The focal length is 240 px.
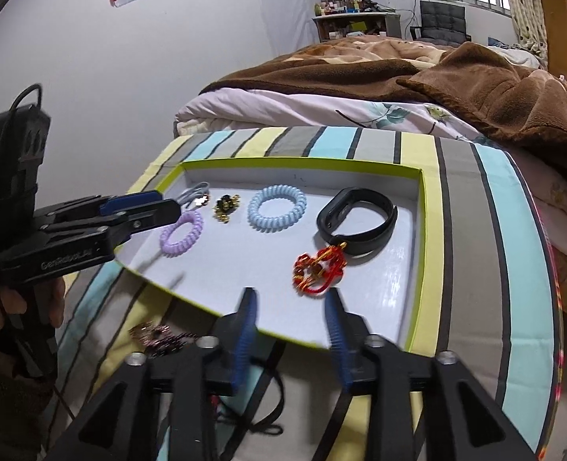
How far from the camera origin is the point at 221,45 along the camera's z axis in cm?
120.6

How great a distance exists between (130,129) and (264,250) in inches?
50.55

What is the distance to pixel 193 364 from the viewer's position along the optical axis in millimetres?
64

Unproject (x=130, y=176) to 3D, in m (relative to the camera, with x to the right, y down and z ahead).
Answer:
(-0.854, -0.304, 1.143)

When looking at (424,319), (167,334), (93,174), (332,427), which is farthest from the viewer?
(93,174)

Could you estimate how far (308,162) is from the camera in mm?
218

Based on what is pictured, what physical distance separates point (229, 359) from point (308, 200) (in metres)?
0.17

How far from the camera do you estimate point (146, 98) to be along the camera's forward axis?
1.03 meters

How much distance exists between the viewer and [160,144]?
1.22m

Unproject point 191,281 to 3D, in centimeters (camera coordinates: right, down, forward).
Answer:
(-8.0, 4.4, 19.9)

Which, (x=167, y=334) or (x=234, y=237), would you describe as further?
(x=234, y=237)

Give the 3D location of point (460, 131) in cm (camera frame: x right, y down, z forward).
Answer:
(31.4, -17.9, 32.3)

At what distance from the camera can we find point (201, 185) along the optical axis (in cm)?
28.5

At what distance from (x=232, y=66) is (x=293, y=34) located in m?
0.75

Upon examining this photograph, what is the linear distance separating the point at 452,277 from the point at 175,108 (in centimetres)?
148.6

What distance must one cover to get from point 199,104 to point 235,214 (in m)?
0.58

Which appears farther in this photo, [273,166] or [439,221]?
[273,166]

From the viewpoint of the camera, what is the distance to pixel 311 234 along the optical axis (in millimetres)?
199

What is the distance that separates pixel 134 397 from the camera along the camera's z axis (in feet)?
0.15

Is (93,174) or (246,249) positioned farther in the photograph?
(93,174)

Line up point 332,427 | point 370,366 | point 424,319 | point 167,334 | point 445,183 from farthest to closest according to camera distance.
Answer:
point 445,183 > point 167,334 > point 424,319 > point 332,427 > point 370,366

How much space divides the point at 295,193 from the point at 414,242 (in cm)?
11.4

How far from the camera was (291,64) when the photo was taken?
643 millimetres
